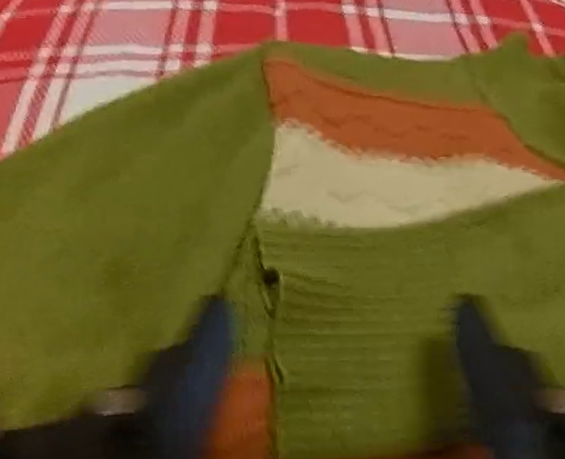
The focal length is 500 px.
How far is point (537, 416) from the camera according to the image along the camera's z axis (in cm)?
7.5

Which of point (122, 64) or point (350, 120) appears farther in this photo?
point (122, 64)

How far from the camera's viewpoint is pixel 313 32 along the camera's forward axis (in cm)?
24.4

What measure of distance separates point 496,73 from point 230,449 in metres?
0.209

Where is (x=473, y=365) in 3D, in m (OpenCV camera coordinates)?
(0.041, 0.031, 0.100)

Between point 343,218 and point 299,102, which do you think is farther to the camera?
point 299,102

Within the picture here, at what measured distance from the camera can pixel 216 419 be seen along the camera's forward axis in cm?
12.0

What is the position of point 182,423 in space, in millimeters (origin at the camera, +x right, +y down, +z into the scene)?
(-19, 37, 87)

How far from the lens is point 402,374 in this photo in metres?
0.129

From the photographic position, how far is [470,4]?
0.899 feet

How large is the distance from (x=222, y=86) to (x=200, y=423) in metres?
0.141

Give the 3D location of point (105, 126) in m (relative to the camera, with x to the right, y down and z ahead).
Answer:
(-0.071, -0.039, 0.183)

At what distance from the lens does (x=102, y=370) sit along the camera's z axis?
118 millimetres

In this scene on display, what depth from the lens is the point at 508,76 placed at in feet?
0.724

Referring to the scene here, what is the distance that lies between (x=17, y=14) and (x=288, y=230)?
22.1 centimetres

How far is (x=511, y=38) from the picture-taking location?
0.231m

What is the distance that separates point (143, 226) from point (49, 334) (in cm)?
4.9

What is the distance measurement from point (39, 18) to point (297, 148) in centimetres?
18.1

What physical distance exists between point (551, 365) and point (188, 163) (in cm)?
13.8

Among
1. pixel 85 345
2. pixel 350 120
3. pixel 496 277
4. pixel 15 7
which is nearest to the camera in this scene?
pixel 85 345

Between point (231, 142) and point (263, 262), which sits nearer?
point (263, 262)

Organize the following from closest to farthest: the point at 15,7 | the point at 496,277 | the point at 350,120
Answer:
1. the point at 496,277
2. the point at 350,120
3. the point at 15,7

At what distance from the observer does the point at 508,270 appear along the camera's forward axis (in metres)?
0.150
